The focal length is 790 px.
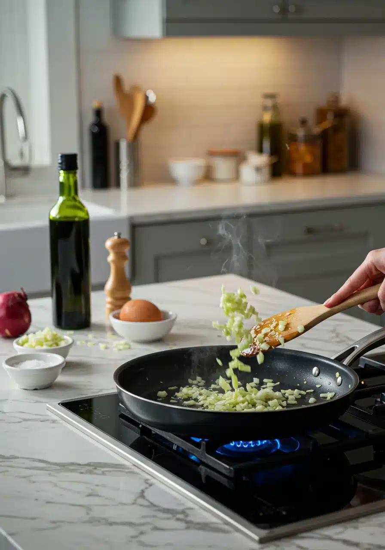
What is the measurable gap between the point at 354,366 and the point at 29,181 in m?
2.29

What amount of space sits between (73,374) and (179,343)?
0.85 ft

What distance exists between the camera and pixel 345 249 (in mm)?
3238

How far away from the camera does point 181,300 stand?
75.0 inches

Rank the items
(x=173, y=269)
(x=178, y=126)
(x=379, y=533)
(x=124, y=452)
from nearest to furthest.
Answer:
(x=379, y=533) → (x=124, y=452) → (x=173, y=269) → (x=178, y=126)

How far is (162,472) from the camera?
971mm

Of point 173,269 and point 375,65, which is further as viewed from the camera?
point 375,65

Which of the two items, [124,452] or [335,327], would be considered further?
[335,327]

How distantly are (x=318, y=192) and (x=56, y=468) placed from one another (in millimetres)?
2418

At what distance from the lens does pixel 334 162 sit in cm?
386

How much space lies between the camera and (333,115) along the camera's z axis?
3770 millimetres

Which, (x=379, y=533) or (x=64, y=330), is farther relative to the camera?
(x=64, y=330)

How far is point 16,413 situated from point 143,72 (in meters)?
2.56

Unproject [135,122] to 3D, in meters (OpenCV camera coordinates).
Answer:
(-0.25, -0.65, 3.36)

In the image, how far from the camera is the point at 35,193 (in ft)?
11.2

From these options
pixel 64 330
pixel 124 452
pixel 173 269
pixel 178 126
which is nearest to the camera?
pixel 124 452

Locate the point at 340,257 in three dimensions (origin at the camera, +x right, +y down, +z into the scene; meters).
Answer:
(0.61, -0.07, 3.22)

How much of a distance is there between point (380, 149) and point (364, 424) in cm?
299

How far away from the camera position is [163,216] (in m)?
2.86

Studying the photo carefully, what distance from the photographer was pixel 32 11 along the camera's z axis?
334 cm

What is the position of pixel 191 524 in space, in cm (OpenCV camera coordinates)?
(0, 27, 86)

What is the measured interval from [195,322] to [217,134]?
217 cm

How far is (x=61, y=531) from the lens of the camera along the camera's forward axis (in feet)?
2.77
